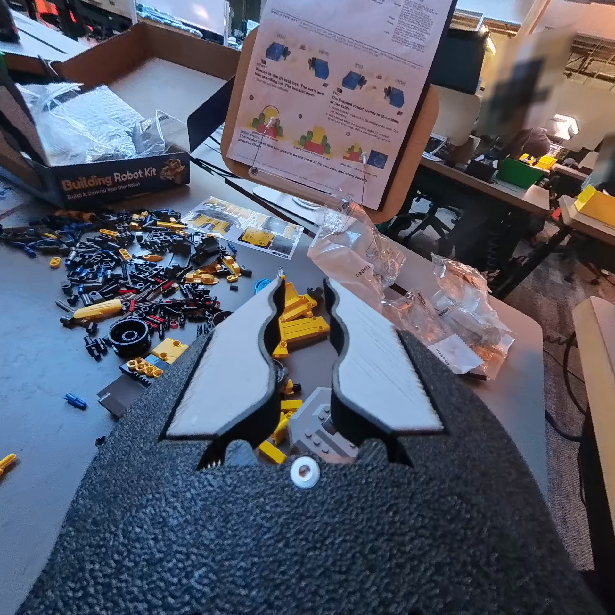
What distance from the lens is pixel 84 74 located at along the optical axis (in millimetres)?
532

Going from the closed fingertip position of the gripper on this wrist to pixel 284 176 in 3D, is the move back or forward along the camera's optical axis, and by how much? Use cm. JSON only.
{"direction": "forward", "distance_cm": 30.1}

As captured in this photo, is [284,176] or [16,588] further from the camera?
[284,176]

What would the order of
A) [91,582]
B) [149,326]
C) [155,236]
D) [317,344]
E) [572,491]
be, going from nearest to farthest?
[91,582], [149,326], [317,344], [155,236], [572,491]

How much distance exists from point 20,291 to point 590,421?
63.0 cm

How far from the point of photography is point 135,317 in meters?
0.26

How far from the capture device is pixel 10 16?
0.64 meters

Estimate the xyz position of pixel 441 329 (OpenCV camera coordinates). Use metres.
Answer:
(0.173, 0.029, 0.334)

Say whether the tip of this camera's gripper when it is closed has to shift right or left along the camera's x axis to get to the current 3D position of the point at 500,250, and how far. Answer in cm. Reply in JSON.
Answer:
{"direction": "right", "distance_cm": 119.1}

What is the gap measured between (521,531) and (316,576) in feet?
0.13

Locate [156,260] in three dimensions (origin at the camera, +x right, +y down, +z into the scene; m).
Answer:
(-0.196, -0.061, 0.336)

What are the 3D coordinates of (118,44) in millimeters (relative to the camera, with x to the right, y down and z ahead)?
(-410, -570, 560)

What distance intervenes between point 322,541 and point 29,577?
0.21 m

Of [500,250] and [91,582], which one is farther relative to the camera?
[500,250]

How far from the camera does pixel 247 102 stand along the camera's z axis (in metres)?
0.44

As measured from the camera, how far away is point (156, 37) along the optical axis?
58.9 cm

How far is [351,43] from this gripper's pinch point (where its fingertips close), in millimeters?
499

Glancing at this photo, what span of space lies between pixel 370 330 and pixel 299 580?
71 millimetres

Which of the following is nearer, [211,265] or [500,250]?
[211,265]

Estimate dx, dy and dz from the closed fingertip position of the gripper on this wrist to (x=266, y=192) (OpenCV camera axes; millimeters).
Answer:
(-92, -240, 421)

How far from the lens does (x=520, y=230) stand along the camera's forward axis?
5.079 ft

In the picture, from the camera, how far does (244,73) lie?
43.0cm

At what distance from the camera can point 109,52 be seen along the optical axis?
551mm

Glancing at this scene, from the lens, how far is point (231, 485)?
49 mm

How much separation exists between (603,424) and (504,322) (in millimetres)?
227

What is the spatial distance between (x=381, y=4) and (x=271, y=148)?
0.29m

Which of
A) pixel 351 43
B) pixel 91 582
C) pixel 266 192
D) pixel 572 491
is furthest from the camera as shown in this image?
pixel 572 491
